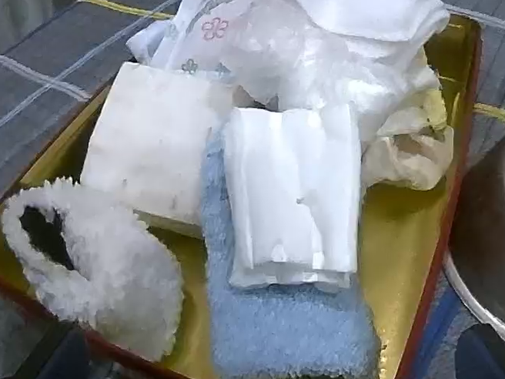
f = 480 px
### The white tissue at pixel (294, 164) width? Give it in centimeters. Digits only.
4

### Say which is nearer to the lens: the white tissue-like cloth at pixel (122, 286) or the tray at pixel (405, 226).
white tissue-like cloth

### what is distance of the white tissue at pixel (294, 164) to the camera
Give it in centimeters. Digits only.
16

